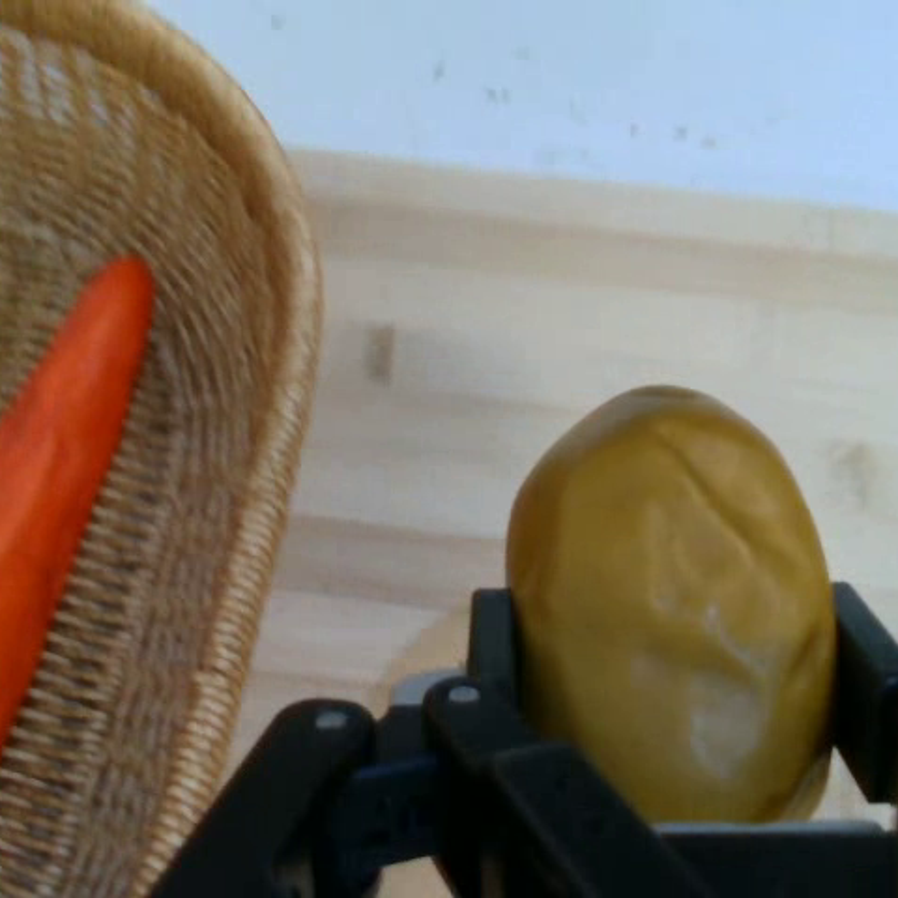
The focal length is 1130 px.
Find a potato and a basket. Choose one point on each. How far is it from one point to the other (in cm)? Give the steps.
Potato: pixel (674, 599), depth ≈ 15.6 cm
Basket: pixel (238, 375), depth ≈ 34.0 cm
Gap across the image ≈ 10.4 cm
Depth gap = 34.0 - 15.6 = 18.4 cm
Total distance = √(gap across the image² + depth gap²) = √(10.4² + 18.4²) = 21.1 cm
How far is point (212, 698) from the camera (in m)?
0.24
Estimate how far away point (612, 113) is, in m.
0.43
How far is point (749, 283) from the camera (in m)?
0.38
